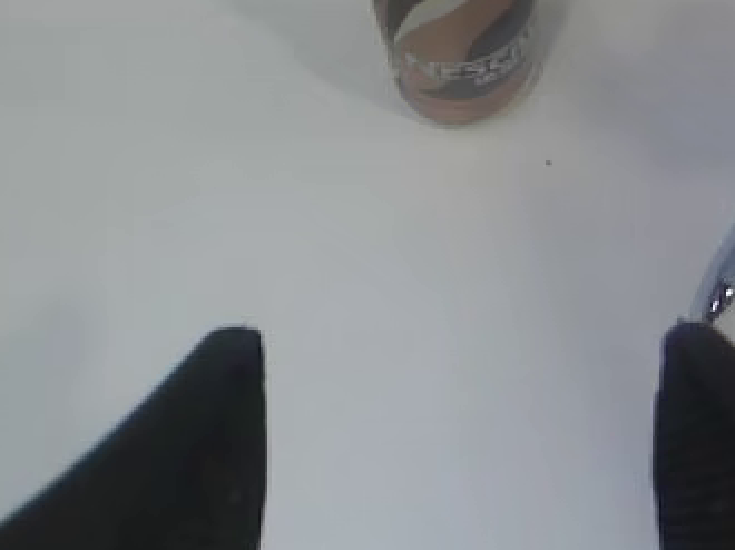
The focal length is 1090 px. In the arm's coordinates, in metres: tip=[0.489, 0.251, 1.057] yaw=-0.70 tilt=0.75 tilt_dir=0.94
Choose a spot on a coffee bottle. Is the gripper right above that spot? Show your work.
Coffee bottle: at (457, 18)
Spot straight below the gripper: (494, 506)
Gap right in the image ≈ -0.009 m
Gap up in the image ≈ 0.144 m
Image right, in the arm's axes = (cos(yaw), sin(yaw)) = (cos(-0.70), sin(-0.70)) = (0.765, -0.644)
Image up, in the arm's axes = (-sin(yaw), cos(yaw)) = (0.644, 0.765)
Move = gap right × image right + gap up × image up = -0.009 × (0.765, -0.644) + 0.144 × (0.644, 0.765) = (0.086, 0.116) m
Target = tip + move = (0.489, 0.251) + (0.086, 0.116) = (0.575, 0.367) m
Length of the move = √(0.086² + 0.116²) = 0.144 m
Lined up (within 0.02 m)? 0.144 ≥ 0.02, so no
